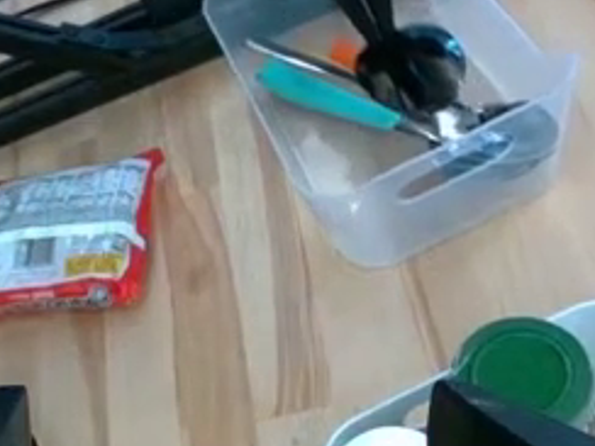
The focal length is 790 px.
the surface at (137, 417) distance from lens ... 433 mm
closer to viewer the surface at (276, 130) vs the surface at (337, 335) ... the surface at (337, 335)
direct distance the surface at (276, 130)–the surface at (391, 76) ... 108 mm
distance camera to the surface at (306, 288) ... 449 mm
